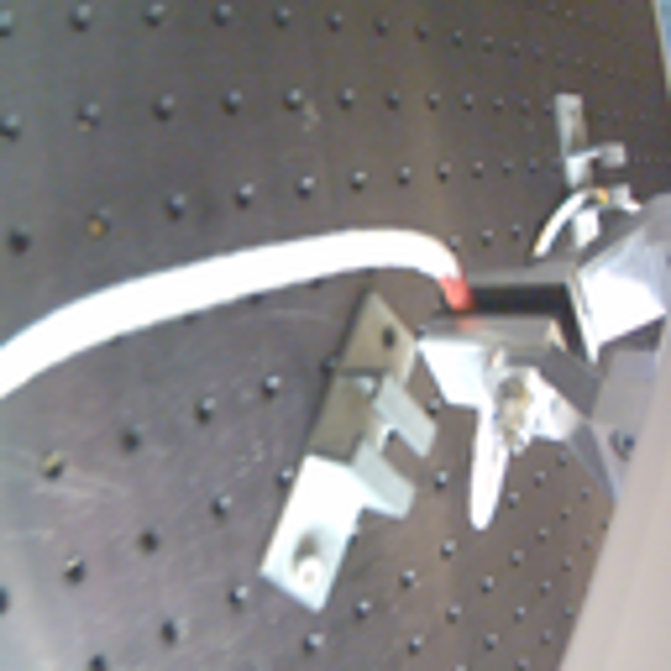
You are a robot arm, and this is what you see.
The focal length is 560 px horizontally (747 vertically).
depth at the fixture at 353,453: 7 inches
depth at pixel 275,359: 8 inches
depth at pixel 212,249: 7 inches
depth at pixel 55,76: 6 inches
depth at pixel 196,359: 7 inches
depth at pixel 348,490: 8 inches
